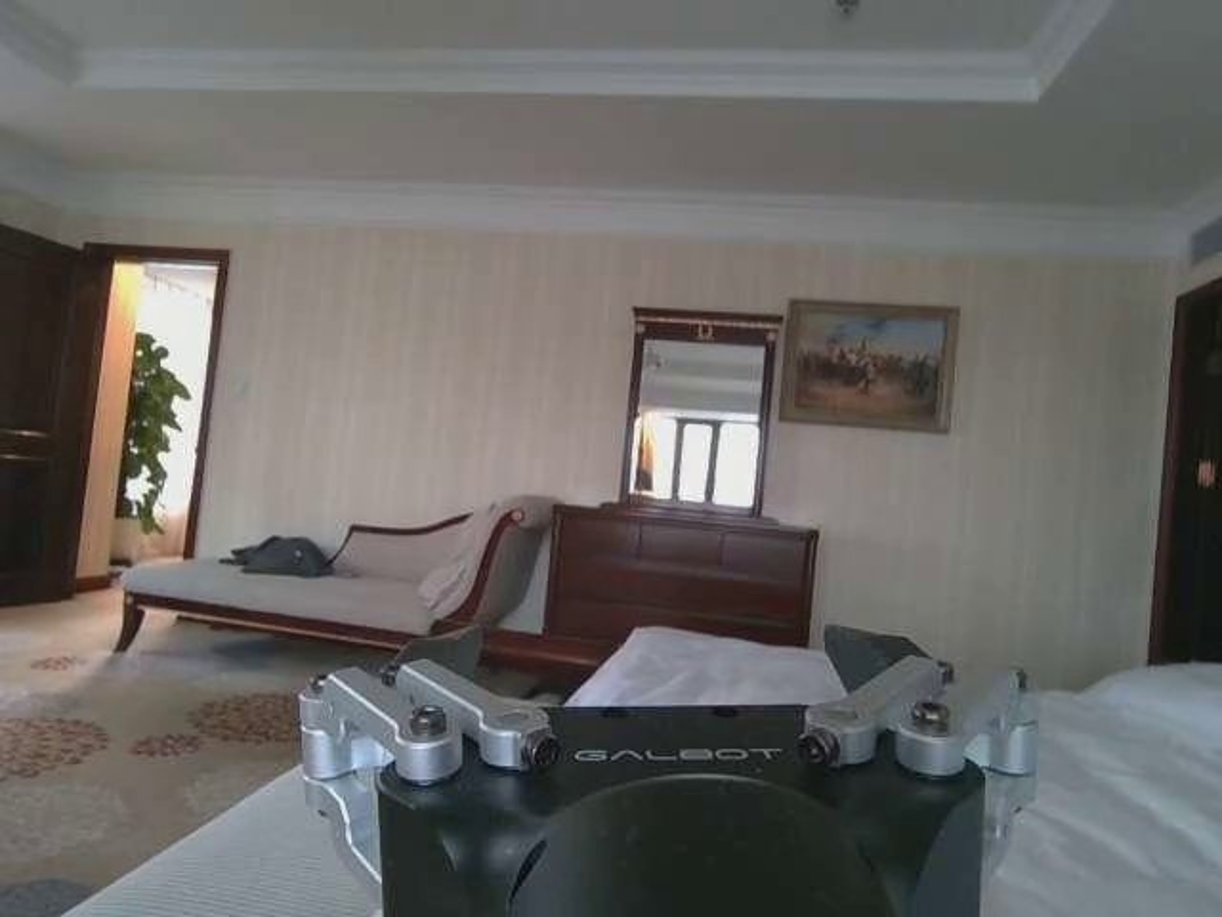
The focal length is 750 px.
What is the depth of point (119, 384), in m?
4.276
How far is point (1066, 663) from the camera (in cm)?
329.6
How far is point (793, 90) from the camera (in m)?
2.667
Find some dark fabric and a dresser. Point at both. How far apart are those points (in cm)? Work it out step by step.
Dark fabric: at (277, 554), depth ≈ 354.0 cm
Dresser: at (631, 564), depth ≈ 317.7 cm
Difference across the image ≈ 165.8 cm
Depth difference = 354.0 - 317.7 = 36.3 cm
Distance = sqrt(difference across the image^2 + depth difference^2) = sqrt(165.8^2 + 36.3^2) = 169.7 cm
